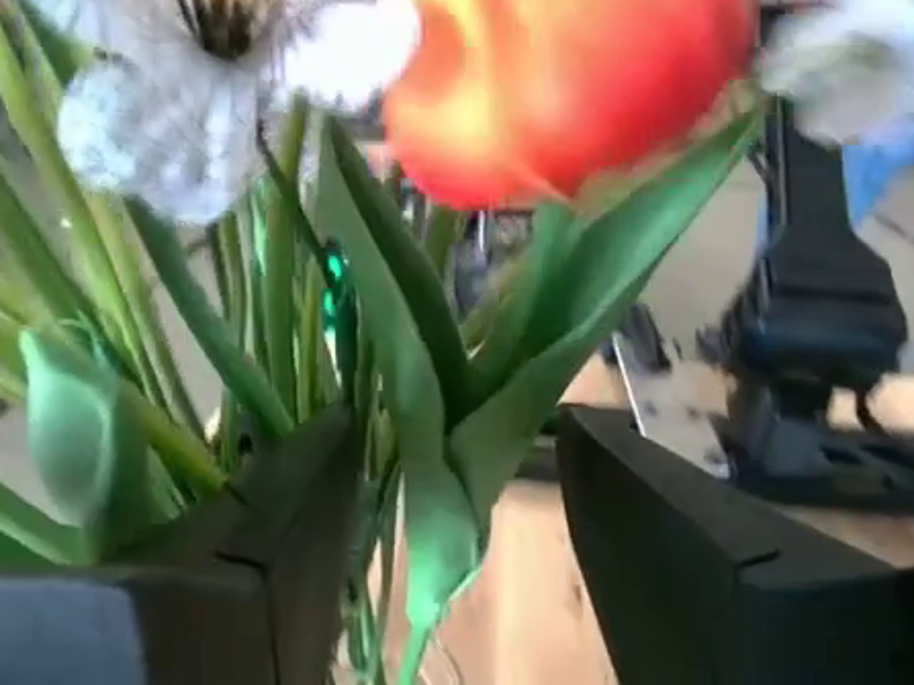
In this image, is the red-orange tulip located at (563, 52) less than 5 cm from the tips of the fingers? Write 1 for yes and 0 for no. 0
